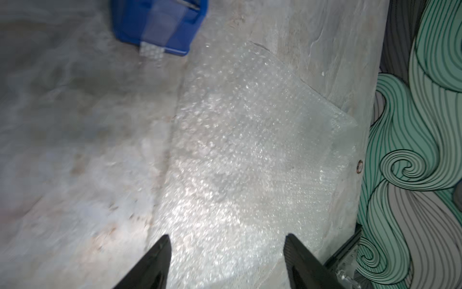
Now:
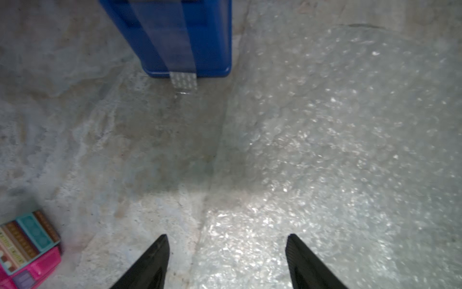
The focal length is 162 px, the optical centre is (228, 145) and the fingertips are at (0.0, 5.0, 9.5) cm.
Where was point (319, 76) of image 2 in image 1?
[240, 70]
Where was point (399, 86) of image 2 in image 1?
[275, 85]
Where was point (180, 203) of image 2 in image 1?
[144, 155]
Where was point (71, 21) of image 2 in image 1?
out of view
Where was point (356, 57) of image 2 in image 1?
[257, 64]
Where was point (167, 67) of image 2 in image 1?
[142, 37]
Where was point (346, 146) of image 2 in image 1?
[252, 116]
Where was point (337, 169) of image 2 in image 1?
[248, 129]
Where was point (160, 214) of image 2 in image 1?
[124, 167]
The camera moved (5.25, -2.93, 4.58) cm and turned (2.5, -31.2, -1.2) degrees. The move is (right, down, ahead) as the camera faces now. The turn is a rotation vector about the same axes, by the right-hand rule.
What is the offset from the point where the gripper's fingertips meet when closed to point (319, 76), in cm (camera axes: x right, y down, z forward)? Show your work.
Same point in image 1: (240, 70)
Lens distortion: small
Without the rotation = (240, 70) rotated by (-2.5, 31.2, 1.2) degrees = (344, 64)
Shift in x = 344 - 319 = 25 px
Pixels from centre = 344 - 228 = 116 px
Depth = (focal length × move right - pixels from centre × move ahead) / shift = (162 × 5.25 - 116 × 4.58) / 25 = (850.5 - 531.28) / 25 = 319.22 / 25 = 12.8 cm
Right of the camera ≈ 7.2 cm
Down from the camera ≈ -5.1 cm
From the fingertips = (right, down, depth) - fingertips = (7.2, -5.1, 12.8) - (0.0, 5.0, 9.5) = (7.2, -10.1, 3.3) cm
Is that point where the fingertips would close? no
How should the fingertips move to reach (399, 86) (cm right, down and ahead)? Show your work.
Same point in image 1: (275, 85)
Lens distortion: small, but non-square pixels can throw off triangulation
Depth by eye ≈ 13.2 cm
Right of the camera ≈ 14.0 cm
Down from the camera ≈ -4.5 cm
From the fingertips = (right, down, depth) - fingertips = (14.0, -4.5, 13.2) - (0.0, 5.0, 9.5) = (14.0, -9.5, 3.7) cm
Is that point where the fingertips would close? no
